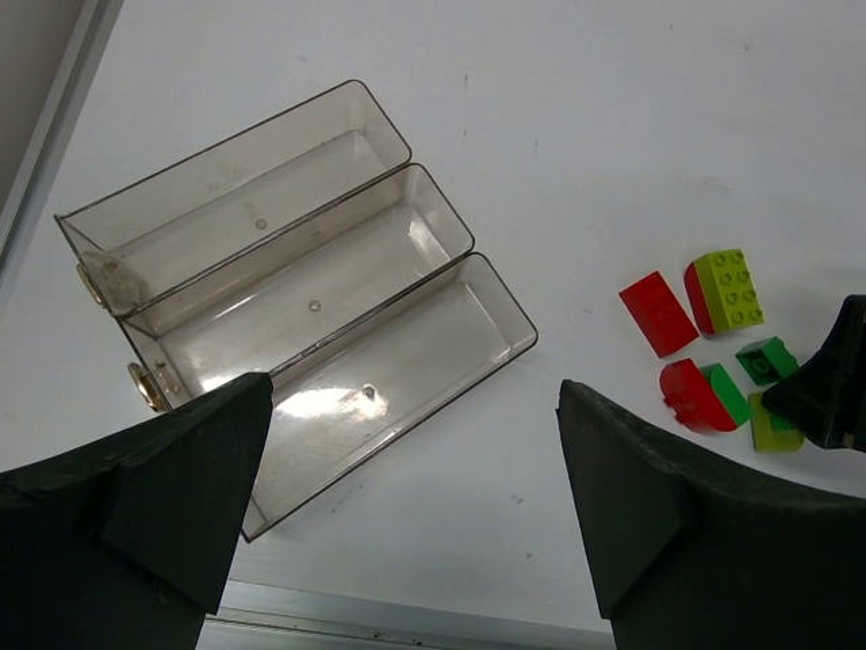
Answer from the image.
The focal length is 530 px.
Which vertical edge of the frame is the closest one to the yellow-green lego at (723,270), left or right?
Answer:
Right
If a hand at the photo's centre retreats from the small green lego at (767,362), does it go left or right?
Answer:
Left
